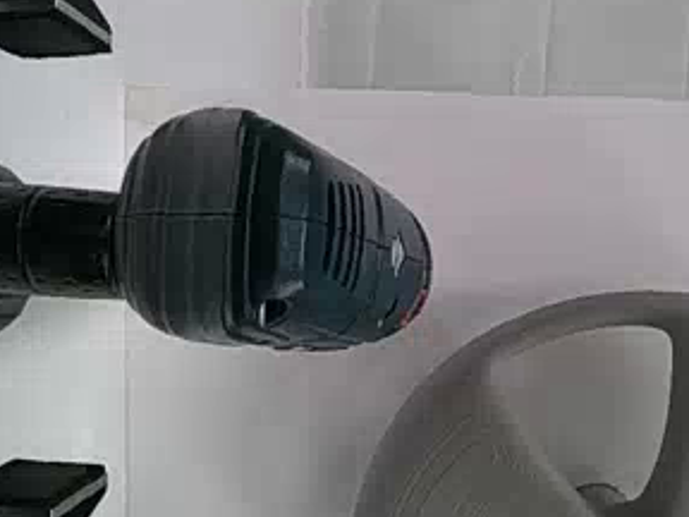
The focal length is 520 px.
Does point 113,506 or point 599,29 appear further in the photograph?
point 599,29

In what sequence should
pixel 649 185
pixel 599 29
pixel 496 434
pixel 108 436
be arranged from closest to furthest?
pixel 496 434 → pixel 649 185 → pixel 108 436 → pixel 599 29

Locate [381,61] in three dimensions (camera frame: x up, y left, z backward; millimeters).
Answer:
(332, -63, -865)

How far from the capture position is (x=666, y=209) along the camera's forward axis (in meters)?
0.287

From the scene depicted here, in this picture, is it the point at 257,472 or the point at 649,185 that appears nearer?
the point at 649,185

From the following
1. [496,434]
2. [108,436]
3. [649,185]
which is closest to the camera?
[496,434]

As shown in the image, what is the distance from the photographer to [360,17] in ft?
2.827

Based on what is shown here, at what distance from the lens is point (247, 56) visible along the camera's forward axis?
1.835ft

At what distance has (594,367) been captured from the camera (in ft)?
0.983

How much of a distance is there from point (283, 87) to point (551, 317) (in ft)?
1.938

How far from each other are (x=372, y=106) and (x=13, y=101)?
6.95 inches

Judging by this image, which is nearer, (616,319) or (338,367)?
(616,319)

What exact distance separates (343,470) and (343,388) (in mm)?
52

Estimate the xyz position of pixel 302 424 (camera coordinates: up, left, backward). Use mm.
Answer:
(-103, 26, -321)

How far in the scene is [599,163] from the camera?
0.289 m

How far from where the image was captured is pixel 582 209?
29.2 centimetres

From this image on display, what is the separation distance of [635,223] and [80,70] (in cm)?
31.6

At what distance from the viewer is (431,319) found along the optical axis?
30.6cm

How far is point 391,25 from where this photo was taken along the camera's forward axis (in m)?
0.858

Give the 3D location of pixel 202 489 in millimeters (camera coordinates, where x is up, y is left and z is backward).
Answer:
(-147, 90, -331)

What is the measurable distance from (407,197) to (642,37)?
0.758 m

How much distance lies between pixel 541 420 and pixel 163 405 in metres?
0.233

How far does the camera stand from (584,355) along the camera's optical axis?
0.983 feet
